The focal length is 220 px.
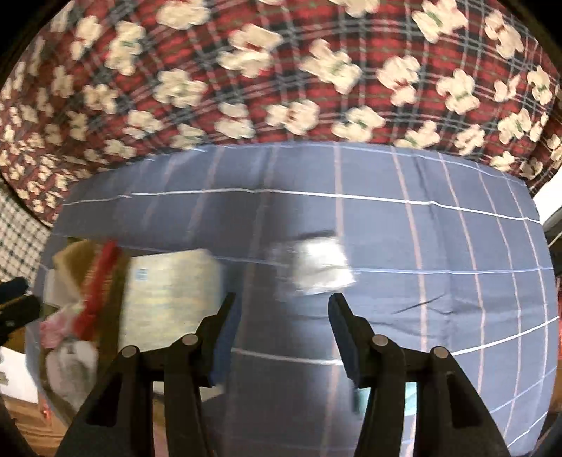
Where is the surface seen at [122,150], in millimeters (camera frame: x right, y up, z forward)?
(-317, 178, 307)

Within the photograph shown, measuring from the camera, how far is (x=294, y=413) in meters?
0.149

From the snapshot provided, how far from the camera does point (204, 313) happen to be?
0.521 ft

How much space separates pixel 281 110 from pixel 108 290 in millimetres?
311

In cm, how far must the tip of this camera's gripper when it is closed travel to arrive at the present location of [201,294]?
7.3

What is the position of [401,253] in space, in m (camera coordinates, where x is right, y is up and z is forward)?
(0.126, -0.013, 0.207)

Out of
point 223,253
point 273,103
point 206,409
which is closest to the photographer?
point 206,409

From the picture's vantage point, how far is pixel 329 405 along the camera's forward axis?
5.86 inches

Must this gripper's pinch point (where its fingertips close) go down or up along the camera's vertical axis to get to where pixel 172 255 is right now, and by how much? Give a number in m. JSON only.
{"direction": "up", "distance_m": 0.025}

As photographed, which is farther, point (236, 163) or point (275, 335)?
point (236, 163)

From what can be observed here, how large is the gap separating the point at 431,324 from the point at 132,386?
0.235 metres

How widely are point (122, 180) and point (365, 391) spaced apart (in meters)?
0.506

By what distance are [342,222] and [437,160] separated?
0.696 ft

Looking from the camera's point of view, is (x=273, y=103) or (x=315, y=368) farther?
(x=273, y=103)

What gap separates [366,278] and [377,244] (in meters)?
0.041

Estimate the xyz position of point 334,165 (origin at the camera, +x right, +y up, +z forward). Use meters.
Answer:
(0.069, 0.104, 0.274)

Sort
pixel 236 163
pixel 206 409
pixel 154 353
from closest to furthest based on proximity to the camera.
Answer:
1. pixel 154 353
2. pixel 206 409
3. pixel 236 163

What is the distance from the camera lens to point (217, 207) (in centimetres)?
26.2

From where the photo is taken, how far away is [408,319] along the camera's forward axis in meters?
0.175

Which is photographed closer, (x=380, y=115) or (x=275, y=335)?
(x=275, y=335)

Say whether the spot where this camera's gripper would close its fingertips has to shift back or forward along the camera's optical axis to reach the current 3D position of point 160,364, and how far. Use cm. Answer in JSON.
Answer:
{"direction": "back", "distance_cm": 6.6}

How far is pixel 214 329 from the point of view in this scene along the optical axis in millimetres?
84

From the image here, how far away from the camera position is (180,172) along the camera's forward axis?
0.305 metres

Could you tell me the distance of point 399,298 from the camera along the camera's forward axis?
0.186 metres

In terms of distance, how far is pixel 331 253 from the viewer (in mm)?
197

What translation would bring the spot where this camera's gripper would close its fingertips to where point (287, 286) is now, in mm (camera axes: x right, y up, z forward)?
(3, -7, 77)

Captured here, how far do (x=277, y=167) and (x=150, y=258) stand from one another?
0.645ft
